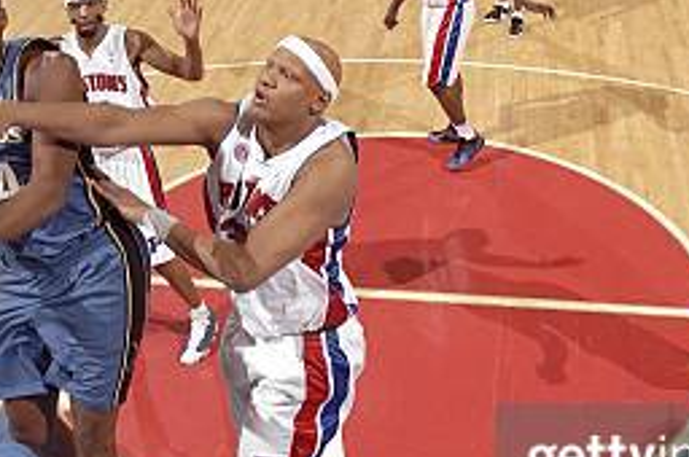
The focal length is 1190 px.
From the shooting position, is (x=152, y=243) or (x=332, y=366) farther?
(x=152, y=243)

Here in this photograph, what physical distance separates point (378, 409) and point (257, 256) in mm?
2346

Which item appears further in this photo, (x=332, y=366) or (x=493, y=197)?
(x=493, y=197)

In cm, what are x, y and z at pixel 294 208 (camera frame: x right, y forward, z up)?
(-15, 362, 6)

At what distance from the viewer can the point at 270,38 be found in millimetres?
10427

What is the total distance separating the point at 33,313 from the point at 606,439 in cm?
280

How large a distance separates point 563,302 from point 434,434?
138 cm

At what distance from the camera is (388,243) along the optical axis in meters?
7.09

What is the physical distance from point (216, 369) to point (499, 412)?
1.44 m

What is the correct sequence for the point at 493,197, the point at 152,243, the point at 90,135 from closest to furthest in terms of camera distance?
the point at 90,135 < the point at 152,243 < the point at 493,197

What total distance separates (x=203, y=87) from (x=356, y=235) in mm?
2709

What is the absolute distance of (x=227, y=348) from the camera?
13.4ft

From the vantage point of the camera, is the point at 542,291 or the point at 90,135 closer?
the point at 90,135

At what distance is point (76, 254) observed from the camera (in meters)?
4.18

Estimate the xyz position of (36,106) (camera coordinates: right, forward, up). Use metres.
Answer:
(-0.93, 3.63, 0.37)

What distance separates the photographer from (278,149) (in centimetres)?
388

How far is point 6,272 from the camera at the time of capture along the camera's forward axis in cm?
420

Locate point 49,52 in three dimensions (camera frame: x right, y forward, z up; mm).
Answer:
(-970, 3951, 577)

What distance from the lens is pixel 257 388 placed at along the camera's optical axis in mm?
3994

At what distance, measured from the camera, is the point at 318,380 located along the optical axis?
13.3 feet

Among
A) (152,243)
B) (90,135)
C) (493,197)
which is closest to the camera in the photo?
(90,135)

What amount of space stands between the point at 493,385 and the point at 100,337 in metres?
2.36

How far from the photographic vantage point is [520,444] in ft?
18.0
